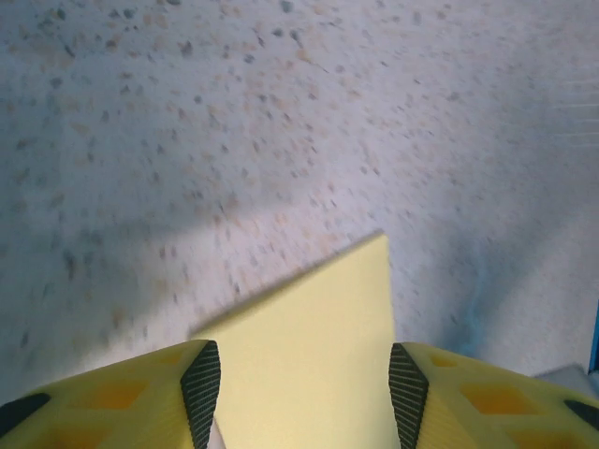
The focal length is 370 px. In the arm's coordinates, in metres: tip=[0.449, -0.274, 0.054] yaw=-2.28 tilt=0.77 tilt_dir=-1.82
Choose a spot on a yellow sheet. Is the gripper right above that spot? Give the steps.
Yellow sheet: pixel (304, 353)
Where the gripper would land: (232, 314)
Offset right in the image ≈ 0.032 m
Offset up in the image ≈ -0.025 m
Image right, in the arm's axes = (cos(yaw), sin(yaw)) = (cos(-2.28), sin(-2.28)) = (-0.651, -0.759)
Image up, in the arm's axes = (-sin(yaw), cos(yaw)) = (0.759, -0.651)
Move = offset right × image right + offset up × image up = 0.032 × (-0.651, -0.759) + (-0.025) × (0.759, -0.651) = (-0.040, -0.008) m
Target = tip + move = (0.449, -0.274) + (-0.040, -0.008) = (0.409, -0.282) m
Distance to move = √((-0.040)² + (-0.008)²) = 0.041 m
Lined up (within 0.02 m)? 0.041 ≥ 0.02, so no
